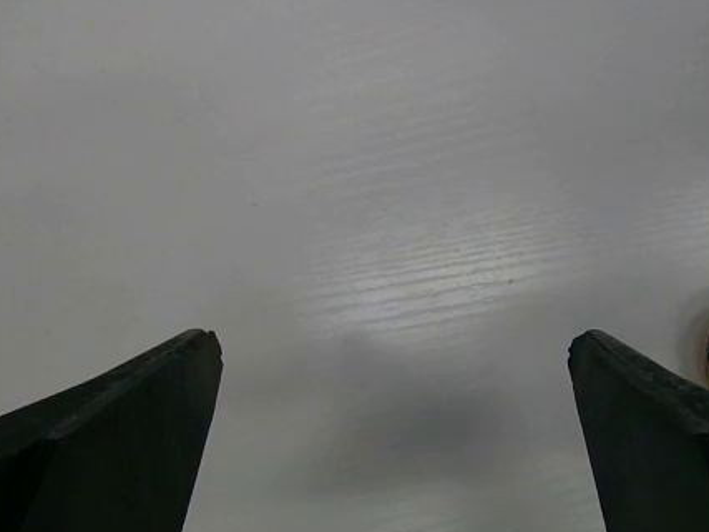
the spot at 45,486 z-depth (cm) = 9
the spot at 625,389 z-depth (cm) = 11
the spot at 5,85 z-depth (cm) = 25
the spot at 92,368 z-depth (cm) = 24
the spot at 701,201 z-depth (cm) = 19
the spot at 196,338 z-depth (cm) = 14
